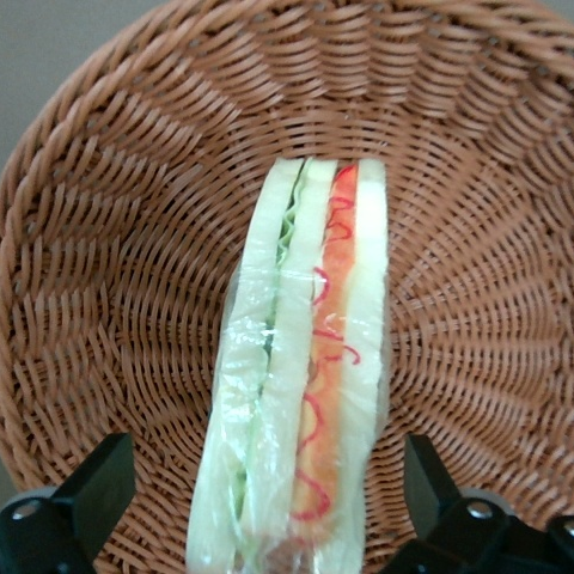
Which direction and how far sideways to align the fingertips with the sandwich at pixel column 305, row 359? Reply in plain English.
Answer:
Around 0.012 m to the right.
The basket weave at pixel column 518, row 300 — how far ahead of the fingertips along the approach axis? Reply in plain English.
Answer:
Looks like 0.059 m.
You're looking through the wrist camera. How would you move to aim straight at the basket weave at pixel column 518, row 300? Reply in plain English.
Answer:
The move is 0.111 m to the right and 0.040 m up.
